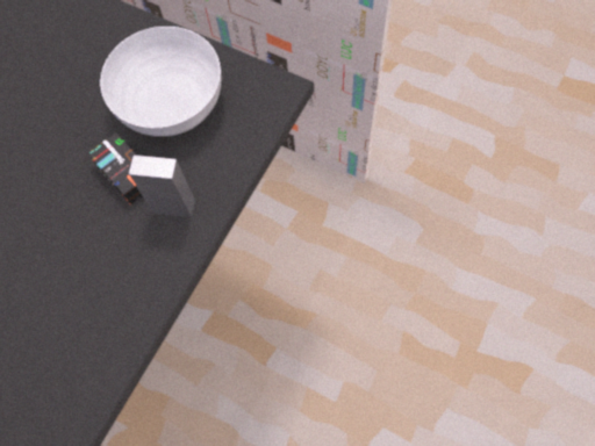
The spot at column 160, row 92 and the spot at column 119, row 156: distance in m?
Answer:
0.132
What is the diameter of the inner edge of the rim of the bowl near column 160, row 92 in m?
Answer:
0.162
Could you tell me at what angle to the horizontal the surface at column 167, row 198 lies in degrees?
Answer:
90
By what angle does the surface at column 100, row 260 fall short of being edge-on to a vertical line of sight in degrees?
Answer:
90
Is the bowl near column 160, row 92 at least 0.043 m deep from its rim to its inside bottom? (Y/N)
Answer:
Y
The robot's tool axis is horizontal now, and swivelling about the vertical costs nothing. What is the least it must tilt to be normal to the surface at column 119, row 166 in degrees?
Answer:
90
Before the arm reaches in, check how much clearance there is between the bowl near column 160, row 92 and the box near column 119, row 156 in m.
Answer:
0.017
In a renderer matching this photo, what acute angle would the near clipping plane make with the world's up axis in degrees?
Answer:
68
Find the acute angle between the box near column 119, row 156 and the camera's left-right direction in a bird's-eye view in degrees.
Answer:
48
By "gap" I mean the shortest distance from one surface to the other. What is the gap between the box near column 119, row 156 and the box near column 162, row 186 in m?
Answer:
0.015
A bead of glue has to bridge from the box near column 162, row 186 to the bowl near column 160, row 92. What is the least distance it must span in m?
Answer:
0.069
